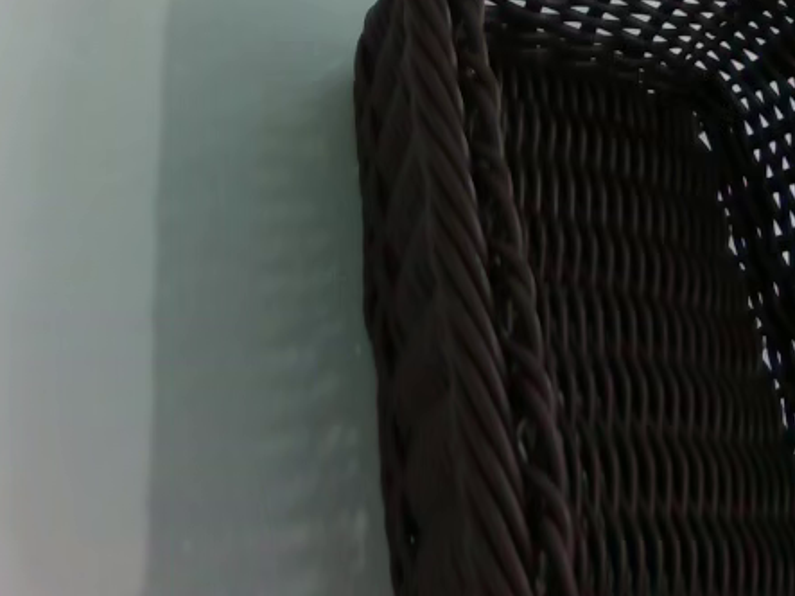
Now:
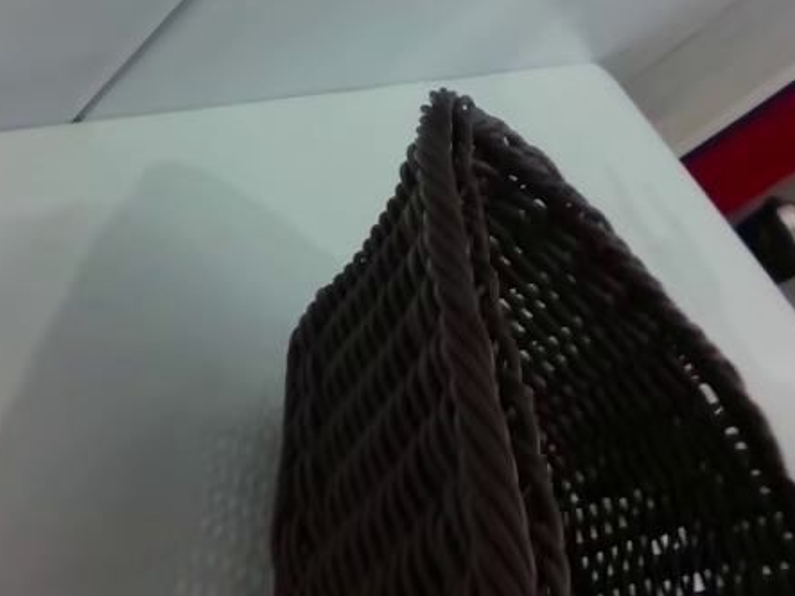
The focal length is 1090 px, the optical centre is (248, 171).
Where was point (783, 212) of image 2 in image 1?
out of view
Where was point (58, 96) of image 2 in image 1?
out of view
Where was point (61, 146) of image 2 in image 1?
out of view
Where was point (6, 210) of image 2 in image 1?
out of view
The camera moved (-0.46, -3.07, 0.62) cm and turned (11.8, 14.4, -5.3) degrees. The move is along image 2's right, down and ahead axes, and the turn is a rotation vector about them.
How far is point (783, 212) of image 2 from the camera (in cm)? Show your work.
Same point in image 1: out of view, so can't triangulate
Depth by eye ≈ 290.5 cm
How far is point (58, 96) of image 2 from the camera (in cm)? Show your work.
Same point in image 1: out of view, so can't triangulate
Depth by eye ≈ 38.0 cm
